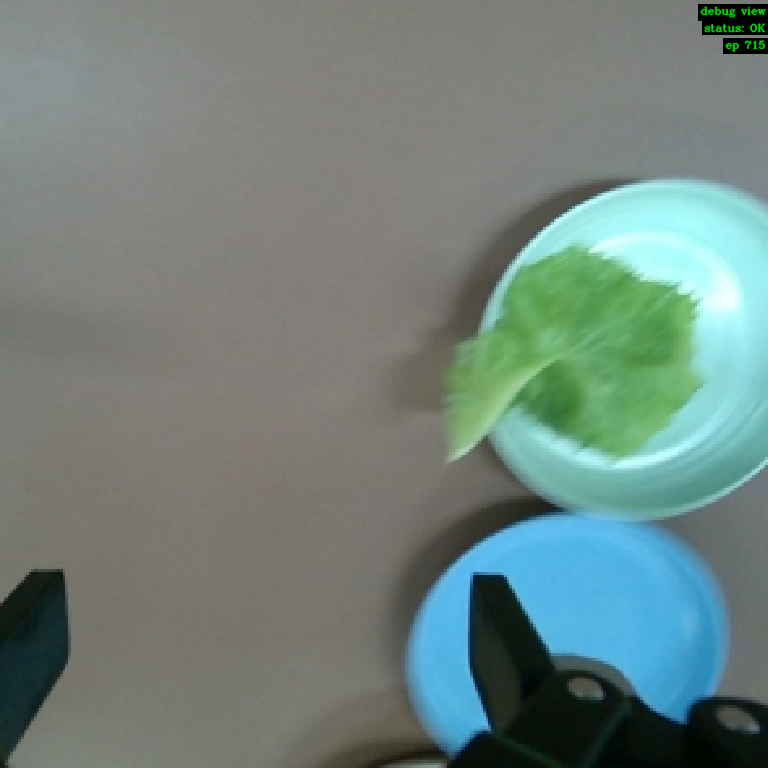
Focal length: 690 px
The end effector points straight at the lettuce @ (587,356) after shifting 17.0 cm right and 4.0 cm up.
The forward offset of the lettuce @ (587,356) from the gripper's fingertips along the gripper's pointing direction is 23.5 cm.
